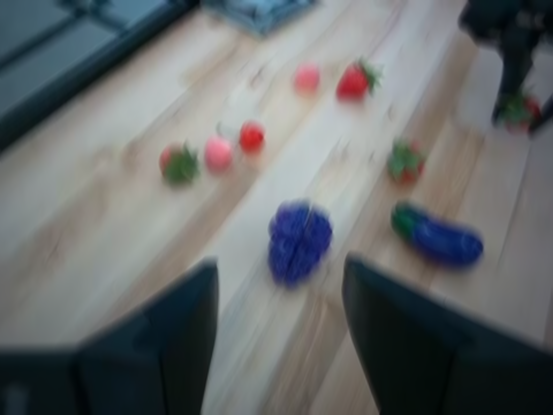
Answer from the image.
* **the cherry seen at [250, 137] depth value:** 36.6 centimetres.
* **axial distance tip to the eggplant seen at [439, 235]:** 18.0 centimetres.
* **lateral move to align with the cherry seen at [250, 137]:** 0.5 centimetres to the left.
